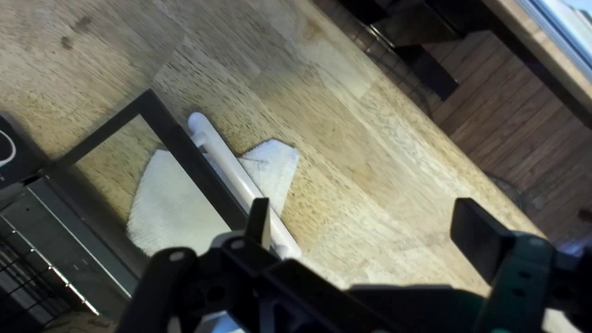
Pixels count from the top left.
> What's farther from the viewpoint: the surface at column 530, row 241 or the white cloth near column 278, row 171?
The white cloth near column 278, row 171 is further.
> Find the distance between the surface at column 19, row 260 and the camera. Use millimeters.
Depth: 411 millimeters.
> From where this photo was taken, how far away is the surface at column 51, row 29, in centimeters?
The camera is 35.6 centimeters from the surface at column 51, row 29.
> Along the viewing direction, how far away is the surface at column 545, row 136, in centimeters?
129.5 centimeters.
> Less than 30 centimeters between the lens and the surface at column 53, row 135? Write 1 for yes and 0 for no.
0
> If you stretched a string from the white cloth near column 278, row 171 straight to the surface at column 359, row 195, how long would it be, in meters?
Straight line: 0.103 meters.
